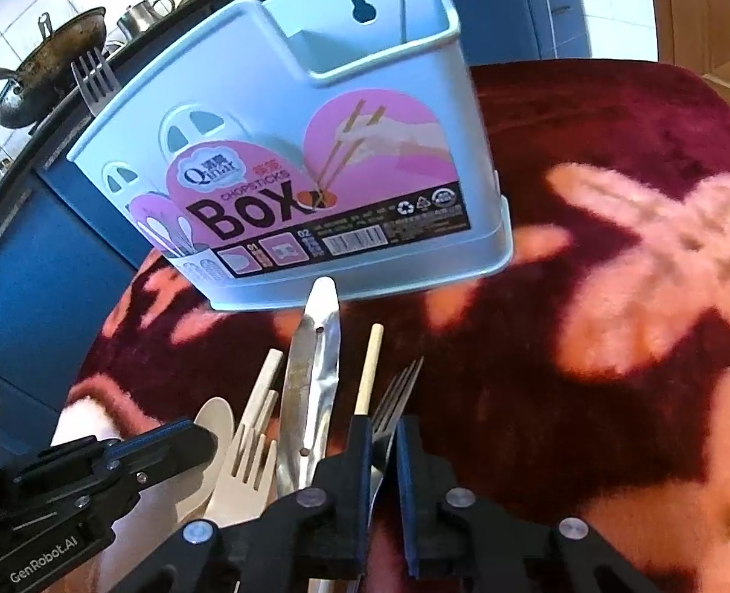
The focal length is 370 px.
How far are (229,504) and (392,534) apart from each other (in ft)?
0.228

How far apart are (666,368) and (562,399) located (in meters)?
0.042

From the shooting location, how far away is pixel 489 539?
6.1 centimetres

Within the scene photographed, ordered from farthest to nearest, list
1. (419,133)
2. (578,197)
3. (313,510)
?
(578,197), (419,133), (313,510)

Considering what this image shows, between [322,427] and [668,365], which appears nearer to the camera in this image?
[668,365]

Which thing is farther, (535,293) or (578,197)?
(578,197)

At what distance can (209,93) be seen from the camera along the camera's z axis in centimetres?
10.4

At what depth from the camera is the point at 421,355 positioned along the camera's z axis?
5.55 inches

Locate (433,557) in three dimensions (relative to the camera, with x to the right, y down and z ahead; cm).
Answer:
(1.3, 5.2, 6.0)

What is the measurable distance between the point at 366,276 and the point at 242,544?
0.126 meters

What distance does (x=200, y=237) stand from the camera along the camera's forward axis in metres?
0.167

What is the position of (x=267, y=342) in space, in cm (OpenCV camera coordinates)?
(-5.0, 2.3, 18.4)

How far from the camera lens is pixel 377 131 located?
0.114 meters

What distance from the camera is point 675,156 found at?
150mm

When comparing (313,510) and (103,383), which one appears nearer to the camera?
(313,510)

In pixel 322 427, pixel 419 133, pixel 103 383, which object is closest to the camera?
pixel 419 133

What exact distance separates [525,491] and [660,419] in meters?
0.052

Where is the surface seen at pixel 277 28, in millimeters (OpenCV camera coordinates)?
(-27, -80, 87)

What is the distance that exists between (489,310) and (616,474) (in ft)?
0.260

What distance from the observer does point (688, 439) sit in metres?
0.078

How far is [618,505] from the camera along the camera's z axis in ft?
0.255

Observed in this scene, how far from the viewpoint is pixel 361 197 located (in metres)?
0.136

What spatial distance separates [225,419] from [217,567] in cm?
11.1
